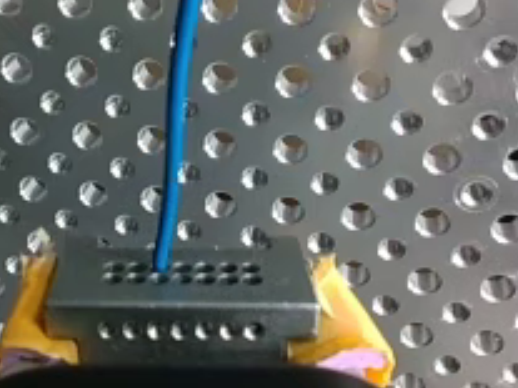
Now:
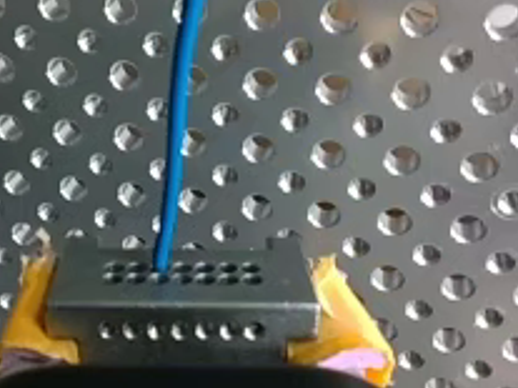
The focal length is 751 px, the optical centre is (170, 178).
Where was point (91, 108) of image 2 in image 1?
[48, 106]
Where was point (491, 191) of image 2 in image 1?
[454, 183]
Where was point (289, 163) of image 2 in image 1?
[250, 159]
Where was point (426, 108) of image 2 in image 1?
[387, 100]
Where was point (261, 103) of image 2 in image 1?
[221, 98]
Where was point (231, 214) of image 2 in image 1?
[195, 212]
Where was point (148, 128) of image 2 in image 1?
[108, 126]
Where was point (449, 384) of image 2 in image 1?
[418, 380]
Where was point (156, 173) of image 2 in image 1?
[117, 172]
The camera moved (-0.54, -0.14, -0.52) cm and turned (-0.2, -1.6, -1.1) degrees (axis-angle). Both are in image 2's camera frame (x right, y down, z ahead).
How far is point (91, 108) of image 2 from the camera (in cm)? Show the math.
In image 1: (48, 106)
Lens distortion: small
With the camera's turn undone = (48, 106) rotated by (0.2, 1.6, 1.1) degrees = (71, 102)
Shift in x = 71 - 91 = -20 px
Pixels from centre = 71 - 170 = -99 px
Depth = (focal length × move right - pixels from centre × move ahead) / shift = (751 × (-0.54) - (-99) × (-0.52)) / (-20) = (-405.54 - 51.48) / (-20) = -457.02 / (-20) = 22.9 cm
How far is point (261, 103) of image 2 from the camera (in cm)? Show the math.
In image 1: (221, 98)
Lens distortion: small
With the camera's turn undone = (221, 98) rotated by (0.2, 1.6, 1.1) degrees = (244, 96)
Shift in x = 244 - 261 = -17 px
Pixels from centre = 244 - 170 = 74 px
Depth = (focal length × move right - pixels from centre × move ahead) / shift = (751 × (-0.54) - 74 × (-0.52)) / (-17) = (-405.54 - (-38.48)) / (-17) = -367.06 / (-17) = 21.6 cm
